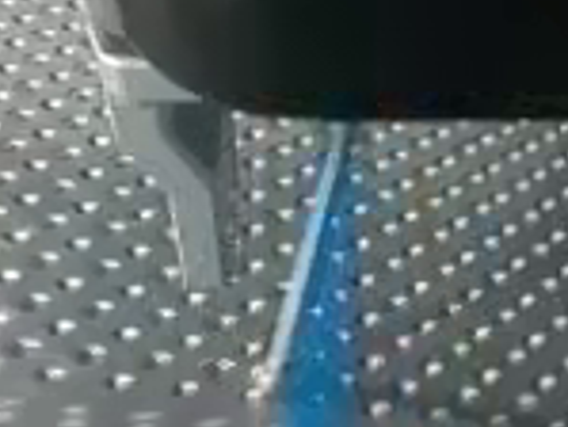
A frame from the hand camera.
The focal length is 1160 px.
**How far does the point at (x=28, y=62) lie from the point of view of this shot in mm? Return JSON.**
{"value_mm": 478}

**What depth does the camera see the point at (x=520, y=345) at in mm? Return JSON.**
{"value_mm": 396}

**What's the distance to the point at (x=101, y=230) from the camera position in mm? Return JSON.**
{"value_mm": 407}

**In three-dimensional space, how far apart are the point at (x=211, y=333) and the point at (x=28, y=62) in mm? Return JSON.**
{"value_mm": 165}

